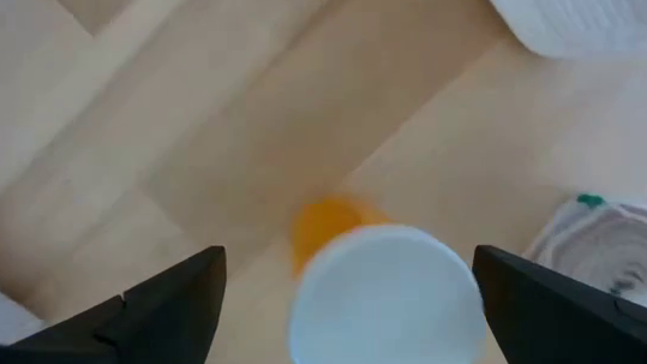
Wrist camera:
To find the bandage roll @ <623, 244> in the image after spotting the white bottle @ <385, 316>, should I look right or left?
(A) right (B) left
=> A
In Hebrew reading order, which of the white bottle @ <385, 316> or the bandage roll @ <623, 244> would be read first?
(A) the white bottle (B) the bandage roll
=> B
